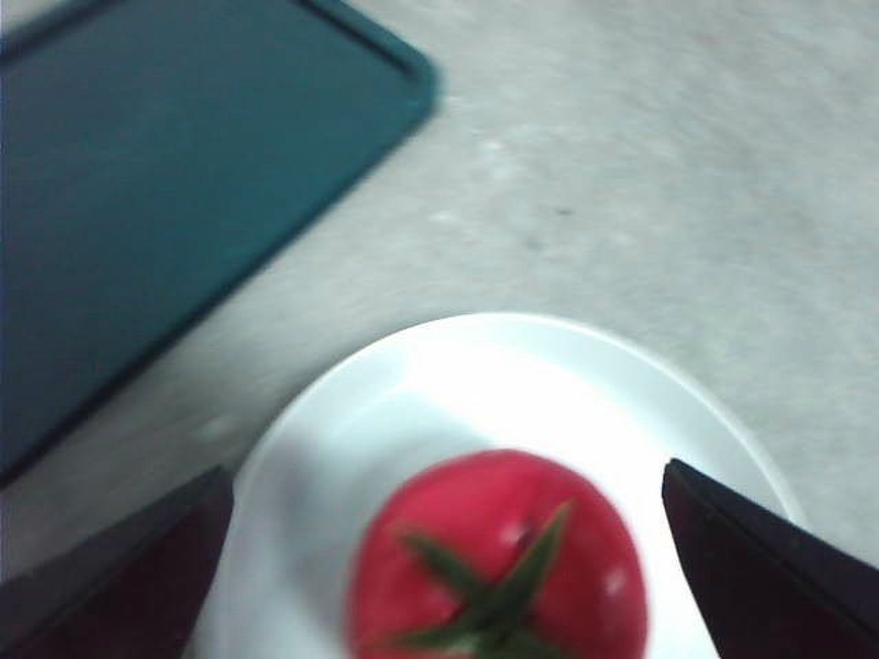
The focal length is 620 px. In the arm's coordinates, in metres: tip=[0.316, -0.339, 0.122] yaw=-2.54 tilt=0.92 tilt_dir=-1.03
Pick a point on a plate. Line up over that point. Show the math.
Plate: at (453, 386)
Spot straight below the gripper: (444, 527)
Offset right in the image ≈ 0.006 m
Offset up in the image ≈ 0.064 m
Image right, in the arm's axes = (cos(yaw), sin(yaw)) = (cos(-2.54), sin(-2.54)) = (-0.824, -0.566)
Image up, in the arm's axes = (-sin(yaw), cos(yaw)) = (0.566, -0.824)
Move = offset right × image right + offset up × image up = 0.006 × (-0.824, -0.566) + 0.064 × (0.566, -0.824) = (0.031, -0.056) m
New position = tip + move = (0.316, -0.339) + (0.031, -0.056) = (0.347, -0.395) m
Distance to move = √(0.031² + (-0.056)²) = 0.064 m
Lined up to begin with (within 0.02 m)? 0.064 ≥ 0.02, so no
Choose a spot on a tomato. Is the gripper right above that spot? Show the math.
Tomato: at (497, 563)
Spot straight below the gripper: (444, 527)
Offset right in the image ≈ 0.013 m
Offset up in the image ≈ -0.009 m
Image right, in the arm's axes = (cos(yaw), sin(yaw)) = (cos(-2.54), sin(-2.54)) = (-0.824, -0.566)
Image up, in the arm's axes = (-sin(yaw), cos(yaw)) = (0.566, -0.824)
Move = offset right × image right + offset up × image up = 0.013 × (-0.824, -0.566) + (-0.009) × (0.566, -0.824) = (-0.016, 0.000) m
New position = tip + move = (0.316, -0.339) + (-0.016, 0.000) = (0.300, -0.339) m
Distance to move = √((-0.016)² + 0.000²) = 0.016 m
Lined up (within 0.02 m)? 0.016 < 0.02, so yes
